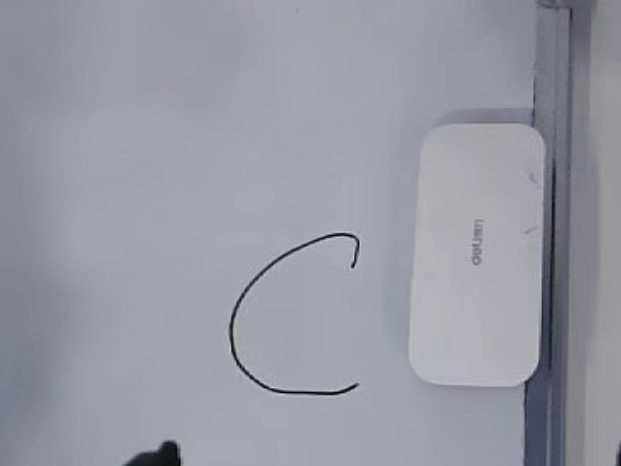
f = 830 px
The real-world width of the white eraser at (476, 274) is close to 59 millimetres.
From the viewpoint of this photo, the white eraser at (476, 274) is 387 millimetres away.
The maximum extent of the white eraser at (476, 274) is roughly 129 millimetres.
